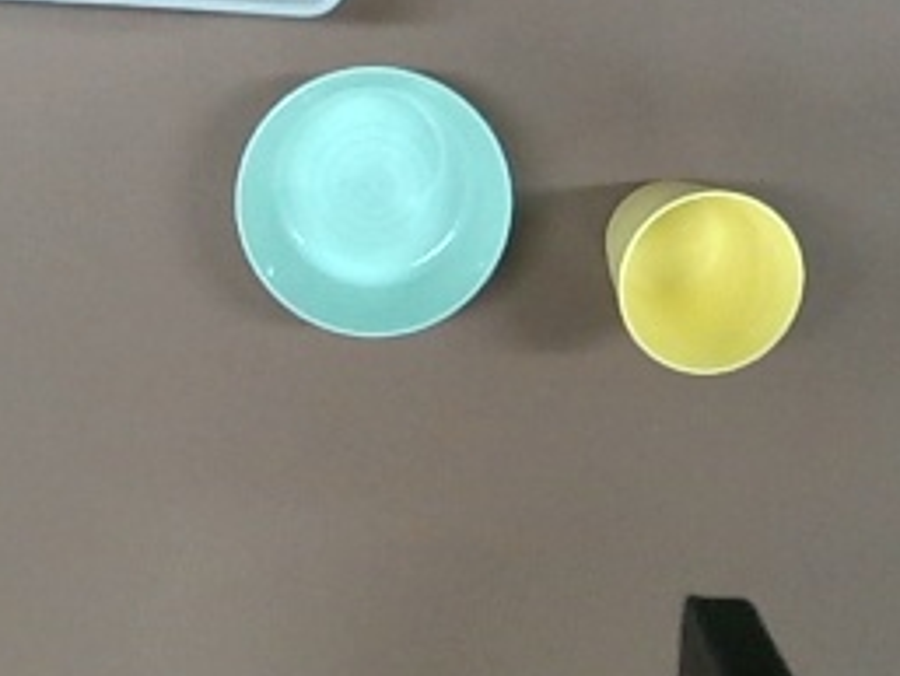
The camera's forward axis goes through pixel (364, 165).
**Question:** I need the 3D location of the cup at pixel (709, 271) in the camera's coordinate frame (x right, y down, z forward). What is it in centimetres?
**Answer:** (14.6, 4.5, 57.7)

